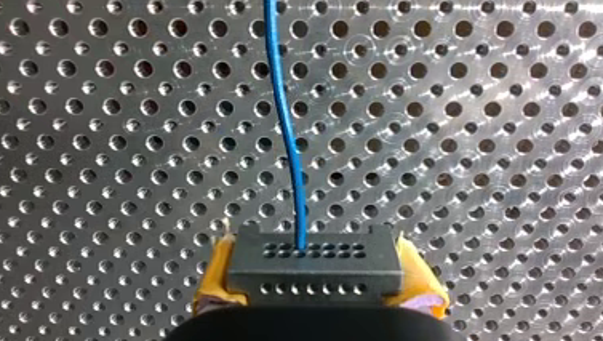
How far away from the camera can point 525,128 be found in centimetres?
25.5

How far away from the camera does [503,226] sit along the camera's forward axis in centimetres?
27.7

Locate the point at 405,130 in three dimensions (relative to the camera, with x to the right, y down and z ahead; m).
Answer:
(0.056, -0.021, 0.258)

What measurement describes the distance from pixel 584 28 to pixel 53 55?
265 mm

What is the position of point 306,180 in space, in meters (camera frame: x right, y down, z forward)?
(0.003, 0.005, 0.272)

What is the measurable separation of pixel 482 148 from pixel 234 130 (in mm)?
136

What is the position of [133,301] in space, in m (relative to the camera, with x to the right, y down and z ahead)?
(-0.107, 0.084, 0.307)

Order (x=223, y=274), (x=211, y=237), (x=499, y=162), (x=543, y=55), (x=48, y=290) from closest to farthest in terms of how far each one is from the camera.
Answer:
1. (x=223, y=274)
2. (x=543, y=55)
3. (x=499, y=162)
4. (x=211, y=237)
5. (x=48, y=290)

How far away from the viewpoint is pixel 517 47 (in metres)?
0.24

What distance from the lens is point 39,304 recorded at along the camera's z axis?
315 millimetres

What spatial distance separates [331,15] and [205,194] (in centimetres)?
12.0

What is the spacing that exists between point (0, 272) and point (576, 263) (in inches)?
13.89

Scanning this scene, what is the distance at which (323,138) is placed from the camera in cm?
26.2

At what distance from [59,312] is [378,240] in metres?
0.28

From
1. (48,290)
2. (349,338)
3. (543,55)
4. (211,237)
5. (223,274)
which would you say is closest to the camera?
(349,338)

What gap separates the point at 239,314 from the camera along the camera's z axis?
7.9 centimetres

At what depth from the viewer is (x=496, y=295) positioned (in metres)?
0.30

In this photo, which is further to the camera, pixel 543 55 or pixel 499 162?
pixel 499 162

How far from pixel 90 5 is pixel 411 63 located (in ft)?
0.53

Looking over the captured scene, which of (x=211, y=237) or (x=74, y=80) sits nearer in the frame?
(x=74, y=80)

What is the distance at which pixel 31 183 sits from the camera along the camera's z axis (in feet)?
0.91

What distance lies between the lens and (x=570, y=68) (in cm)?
24.3
